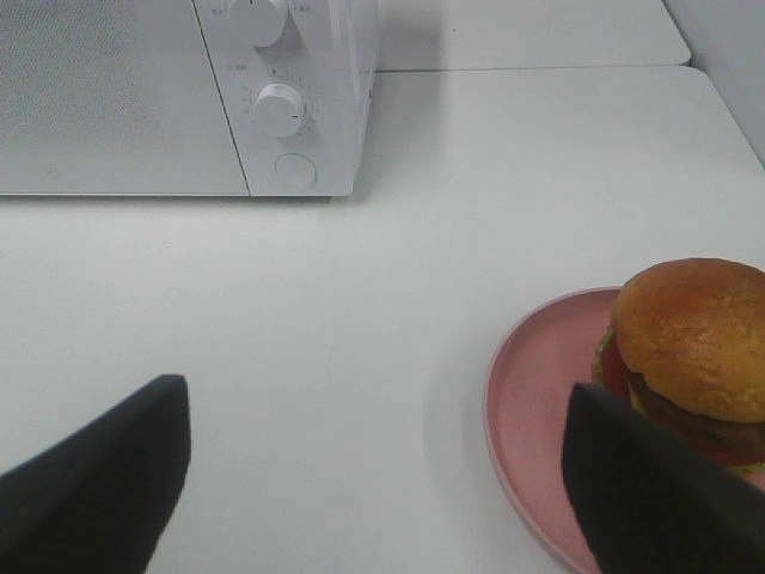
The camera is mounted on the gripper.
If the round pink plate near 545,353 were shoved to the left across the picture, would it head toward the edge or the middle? The middle.
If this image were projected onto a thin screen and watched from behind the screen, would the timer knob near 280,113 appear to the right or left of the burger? Right.
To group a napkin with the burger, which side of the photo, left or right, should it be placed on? Right.
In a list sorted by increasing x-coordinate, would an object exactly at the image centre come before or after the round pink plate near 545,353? Before.
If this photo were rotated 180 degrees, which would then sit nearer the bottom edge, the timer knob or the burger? The timer knob.
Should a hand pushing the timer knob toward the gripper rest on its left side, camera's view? Yes.
